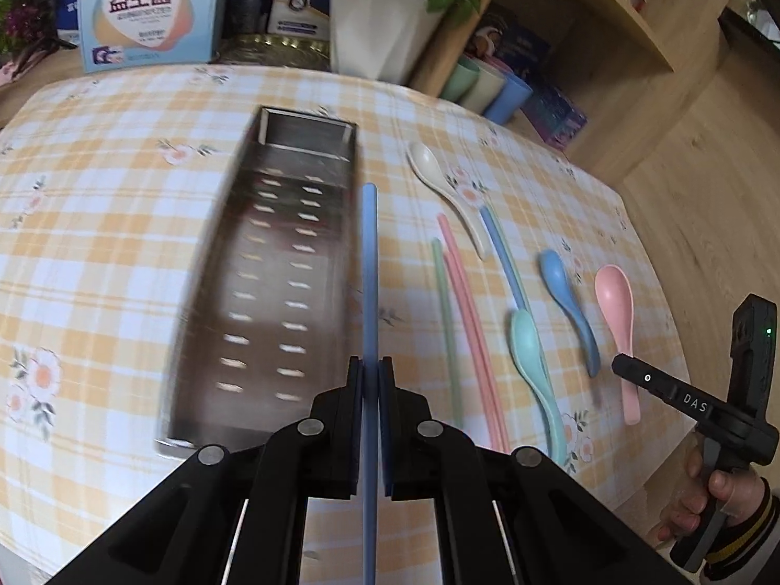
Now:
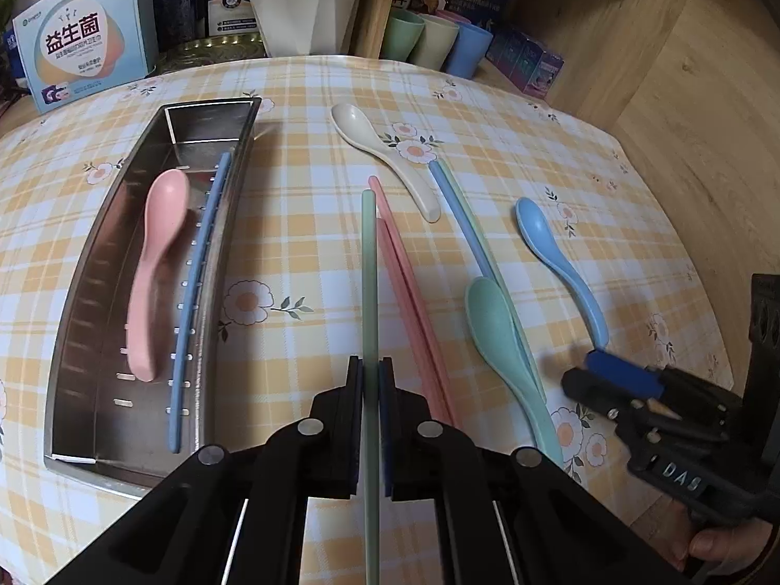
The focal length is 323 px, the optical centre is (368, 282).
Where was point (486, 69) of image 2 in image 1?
[517, 117]
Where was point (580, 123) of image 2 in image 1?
[592, 180]
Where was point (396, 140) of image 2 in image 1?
[454, 182]
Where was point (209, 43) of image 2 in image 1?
[269, 41]
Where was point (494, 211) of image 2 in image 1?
[525, 255]
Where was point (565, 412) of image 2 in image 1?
[567, 417]
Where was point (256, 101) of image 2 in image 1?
[354, 127]
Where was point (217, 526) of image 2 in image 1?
on the gripper
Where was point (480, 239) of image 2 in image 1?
[517, 278]
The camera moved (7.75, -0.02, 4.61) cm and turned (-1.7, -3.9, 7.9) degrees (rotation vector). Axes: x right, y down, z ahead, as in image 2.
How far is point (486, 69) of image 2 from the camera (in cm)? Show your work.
In image 1: (517, 117)
Lens distortion: too large to triangulate
Depth: about 55.5 cm
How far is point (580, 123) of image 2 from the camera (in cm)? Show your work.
In image 1: (592, 180)
Lens distortion: too large to triangulate
Depth: about 45.7 cm
